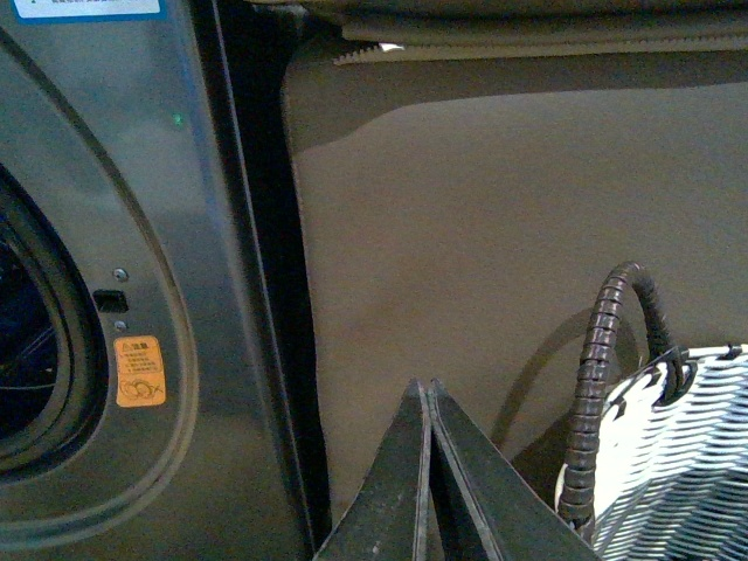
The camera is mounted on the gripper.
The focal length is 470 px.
In the camera picture, the jaws need to travel toward the dark handle located at 577,493 by going down.
The fingertips would draw level with the orange sticker located at 142,380 after a forward move of seventeen centimetres.
With respect to the gripper tips, the lateral displacement of the dark handle located at 577,493 is seven centimetres to the right.
